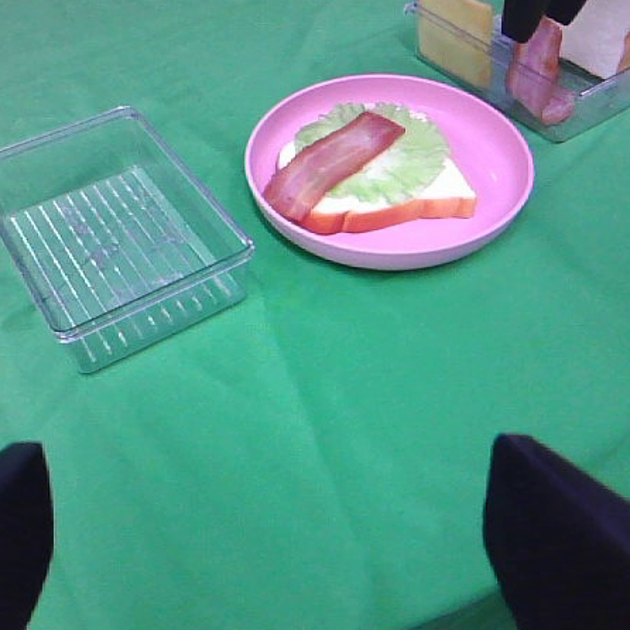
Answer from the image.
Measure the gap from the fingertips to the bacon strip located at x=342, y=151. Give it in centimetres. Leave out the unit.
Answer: 43.1
